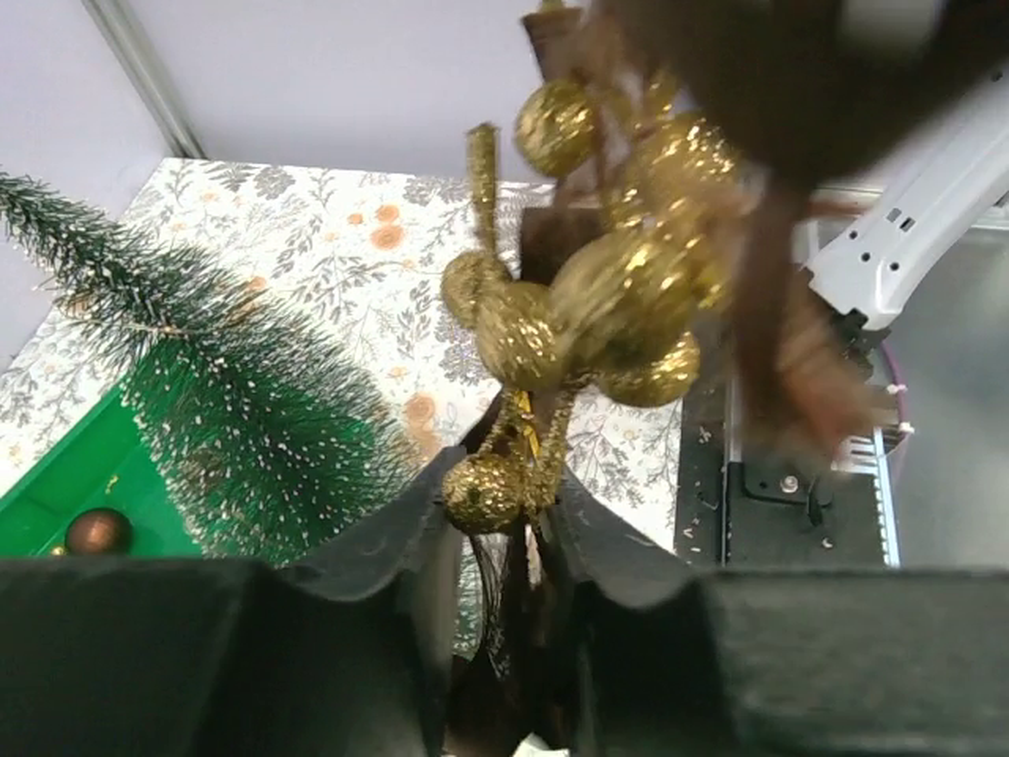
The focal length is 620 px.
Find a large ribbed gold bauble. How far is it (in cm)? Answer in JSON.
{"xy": [516, 335], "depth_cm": 10.1}
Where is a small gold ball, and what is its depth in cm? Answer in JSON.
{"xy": [484, 484], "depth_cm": 11.4}
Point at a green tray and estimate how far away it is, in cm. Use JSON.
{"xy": [100, 453], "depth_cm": 55.0}
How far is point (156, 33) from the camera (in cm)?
72.5
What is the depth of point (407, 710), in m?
0.07
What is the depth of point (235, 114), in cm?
80.1
